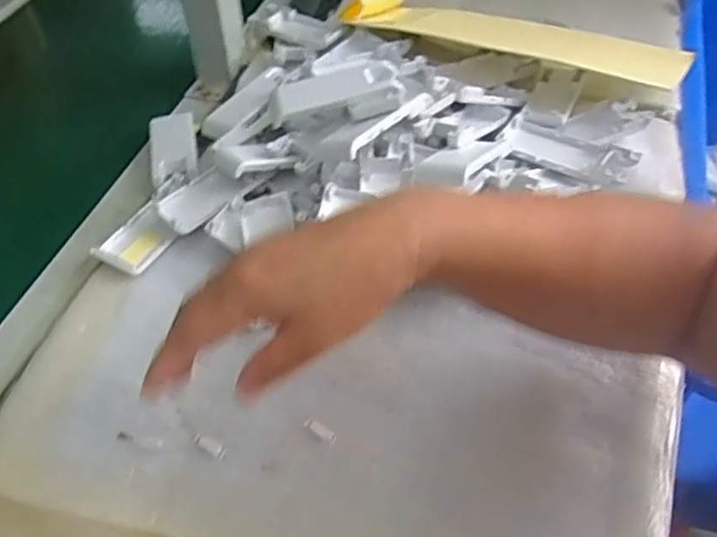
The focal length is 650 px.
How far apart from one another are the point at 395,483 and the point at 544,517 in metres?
0.083

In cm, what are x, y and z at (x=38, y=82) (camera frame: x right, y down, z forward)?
(-47.7, -27.3, 97.9)

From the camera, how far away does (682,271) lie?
32.2 cm

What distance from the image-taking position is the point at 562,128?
1.842 ft

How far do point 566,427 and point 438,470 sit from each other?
8.4cm

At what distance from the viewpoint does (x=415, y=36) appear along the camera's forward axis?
24.91 inches

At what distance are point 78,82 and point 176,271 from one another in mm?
665

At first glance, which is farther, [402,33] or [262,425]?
[402,33]

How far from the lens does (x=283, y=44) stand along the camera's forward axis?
0.670m

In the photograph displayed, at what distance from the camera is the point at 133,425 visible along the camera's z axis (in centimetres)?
38.9

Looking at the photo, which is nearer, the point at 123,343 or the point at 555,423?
the point at 555,423

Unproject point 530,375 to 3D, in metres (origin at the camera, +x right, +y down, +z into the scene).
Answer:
(0.110, 0.071, 0.421)

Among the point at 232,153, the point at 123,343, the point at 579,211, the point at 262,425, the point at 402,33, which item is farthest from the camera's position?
the point at 402,33

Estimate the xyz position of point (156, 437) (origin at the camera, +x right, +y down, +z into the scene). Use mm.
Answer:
(-125, 104, 383)

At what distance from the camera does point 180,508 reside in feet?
1.152

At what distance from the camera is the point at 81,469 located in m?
0.366

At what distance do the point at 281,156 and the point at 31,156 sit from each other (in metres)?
0.658

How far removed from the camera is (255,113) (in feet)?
1.908

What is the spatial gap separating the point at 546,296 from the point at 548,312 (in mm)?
13

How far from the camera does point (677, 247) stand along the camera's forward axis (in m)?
0.324

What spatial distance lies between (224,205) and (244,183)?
0.028 meters

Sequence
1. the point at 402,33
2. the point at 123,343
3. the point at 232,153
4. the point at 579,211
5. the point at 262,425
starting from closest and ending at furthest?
1. the point at 579,211
2. the point at 262,425
3. the point at 123,343
4. the point at 232,153
5. the point at 402,33

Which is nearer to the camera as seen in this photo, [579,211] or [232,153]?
[579,211]
